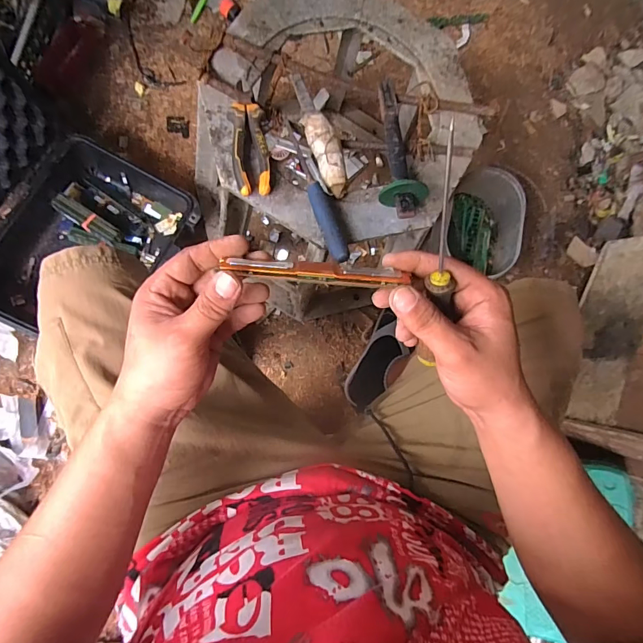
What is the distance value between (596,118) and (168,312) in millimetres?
1280

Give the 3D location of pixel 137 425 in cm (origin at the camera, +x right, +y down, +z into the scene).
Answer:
(-12.0, 6.8, 25.9)

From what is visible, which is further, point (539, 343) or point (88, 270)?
point (539, 343)

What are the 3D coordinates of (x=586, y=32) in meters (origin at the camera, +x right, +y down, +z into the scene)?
(0.755, -0.822, 1.125)

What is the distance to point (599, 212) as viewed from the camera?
1.07m

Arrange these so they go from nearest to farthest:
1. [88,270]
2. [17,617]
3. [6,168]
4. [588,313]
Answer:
1. [17,617]
2. [88,270]
3. [6,168]
4. [588,313]

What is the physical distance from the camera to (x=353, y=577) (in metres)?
0.27

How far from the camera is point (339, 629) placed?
8.71 inches

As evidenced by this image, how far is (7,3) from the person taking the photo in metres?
0.81

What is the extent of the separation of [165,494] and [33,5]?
996 millimetres

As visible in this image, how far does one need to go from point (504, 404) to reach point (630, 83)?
1.32m

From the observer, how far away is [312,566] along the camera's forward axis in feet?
0.88

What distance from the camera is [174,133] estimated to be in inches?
35.36

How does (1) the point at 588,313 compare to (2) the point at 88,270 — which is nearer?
(2) the point at 88,270

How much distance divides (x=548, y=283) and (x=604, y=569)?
29.2 cm

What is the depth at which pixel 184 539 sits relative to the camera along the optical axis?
356mm

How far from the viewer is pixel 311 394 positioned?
87.2cm

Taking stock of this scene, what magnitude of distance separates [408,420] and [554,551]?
19.2 cm

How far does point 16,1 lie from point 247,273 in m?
1.01

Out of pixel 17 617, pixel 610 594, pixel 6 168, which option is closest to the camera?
pixel 17 617

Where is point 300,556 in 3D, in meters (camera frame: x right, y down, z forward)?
(-0.015, 0.165, 0.278)

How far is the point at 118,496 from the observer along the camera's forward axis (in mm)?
264
